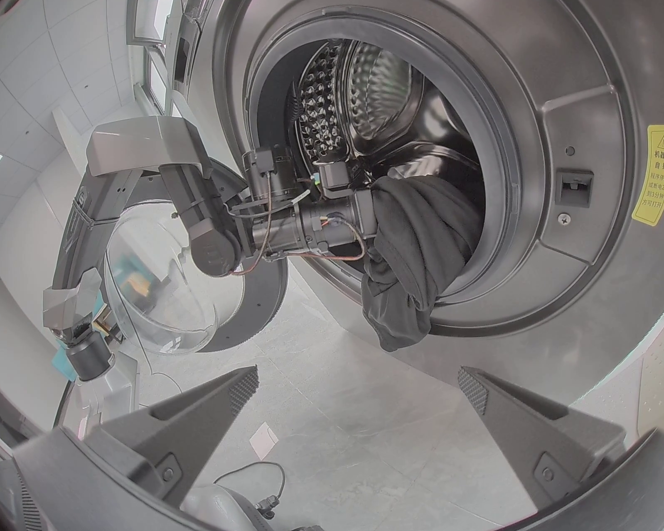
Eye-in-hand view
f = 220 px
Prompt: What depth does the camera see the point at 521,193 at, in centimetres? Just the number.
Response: 10

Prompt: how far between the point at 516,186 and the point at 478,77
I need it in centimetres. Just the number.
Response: 7

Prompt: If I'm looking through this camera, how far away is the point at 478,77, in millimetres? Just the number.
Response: 72

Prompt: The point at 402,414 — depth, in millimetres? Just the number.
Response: 416

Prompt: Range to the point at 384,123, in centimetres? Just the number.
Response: 41

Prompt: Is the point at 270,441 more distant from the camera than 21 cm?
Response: Yes.

